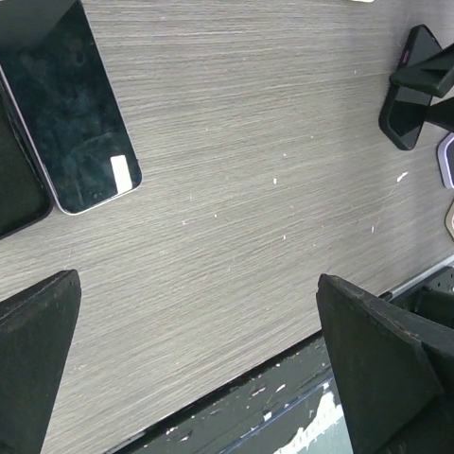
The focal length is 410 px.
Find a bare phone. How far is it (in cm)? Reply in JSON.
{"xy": [59, 104], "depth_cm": 28.5}
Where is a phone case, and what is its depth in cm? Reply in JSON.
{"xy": [404, 113], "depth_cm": 51.3}
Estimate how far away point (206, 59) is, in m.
0.356
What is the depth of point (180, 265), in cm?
36.7
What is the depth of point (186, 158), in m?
0.357
